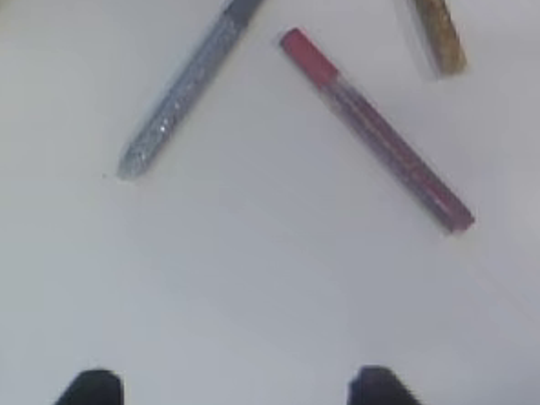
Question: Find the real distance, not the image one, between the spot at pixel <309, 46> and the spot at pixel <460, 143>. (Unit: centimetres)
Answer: It comes to 9.0 centimetres.

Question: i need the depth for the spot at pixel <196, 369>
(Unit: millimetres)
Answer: Close to 409 millimetres.

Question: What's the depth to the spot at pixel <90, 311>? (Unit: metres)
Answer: The camera is 0.409 metres from the spot at pixel <90, 311>.

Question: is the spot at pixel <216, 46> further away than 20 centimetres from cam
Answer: Yes

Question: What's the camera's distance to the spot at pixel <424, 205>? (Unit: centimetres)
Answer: Looks like 44.4 centimetres.

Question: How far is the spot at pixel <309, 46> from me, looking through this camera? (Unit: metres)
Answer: Somewhere near 0.447 metres.

